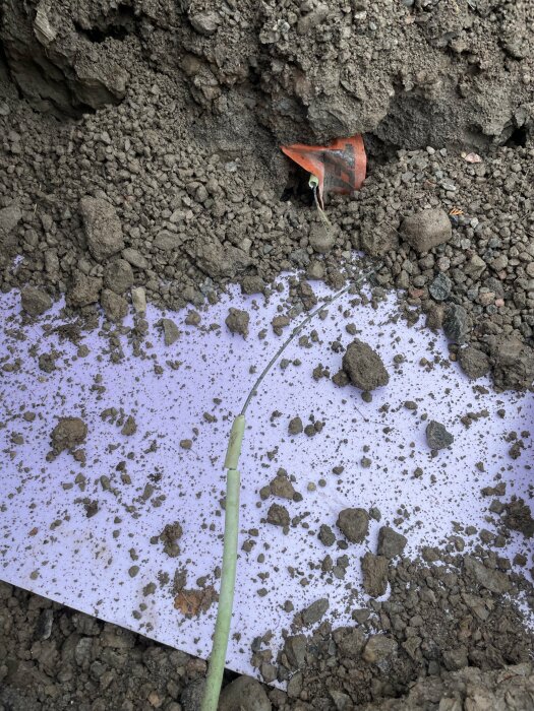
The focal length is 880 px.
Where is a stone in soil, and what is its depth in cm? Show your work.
Position in the image: (101, 228)
Edge pixels: (92, 197), (109, 257)
Apparent size = sqrt((109 - 92)^2 + (257 - 197)^2) = 62 px
Real size ≈ 4.6 cm
Distance = focal length * real size / apparent size = 880 * 4.6 / 62 = 65.3 cm
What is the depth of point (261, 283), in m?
0.658
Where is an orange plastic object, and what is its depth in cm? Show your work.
Position in the image: (333, 164)
Edge pixels: (282, 149), (365, 171)
Apparent size = sqrt((365 - 282)^2 + (171 - 149)^2) = 86 px
Real size ≈ 6.7 cm
Distance = focal length * real size / apparent size = 880 * 6.7 / 86 = 68.6 cm
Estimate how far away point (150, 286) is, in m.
0.660
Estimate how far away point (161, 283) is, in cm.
66.4
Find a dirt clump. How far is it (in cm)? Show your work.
Position in the image: (364, 367)
Edge pixels: (349, 344), (378, 387)
Apparent size = sqrt((378 - 349)^2 + (387 - 344)^2) = 52 px
Real size ≈ 3.7 cm
Distance = focal length * real size / apparent size = 880 * 3.7 / 52 = 62.6 cm
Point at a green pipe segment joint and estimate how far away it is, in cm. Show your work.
Position in the image: (235, 443)
Edge pixels: (229, 468), (241, 414)
Apparent size = sqrt((241 - 229)^2 + (468 - 414)^2) = 55 px
Real size ≈ 3.2 cm
Distance = focal length * real size / apparent size = 880 * 3.2 / 55 = 51.2 cm
